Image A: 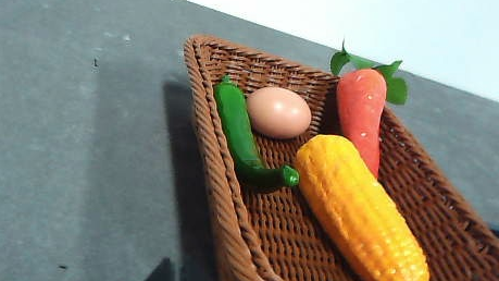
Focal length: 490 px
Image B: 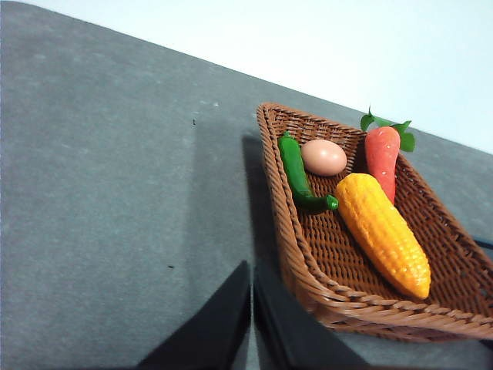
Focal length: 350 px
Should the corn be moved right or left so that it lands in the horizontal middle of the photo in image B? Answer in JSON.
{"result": "left"}
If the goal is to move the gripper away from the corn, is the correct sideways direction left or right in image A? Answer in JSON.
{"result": "left"}
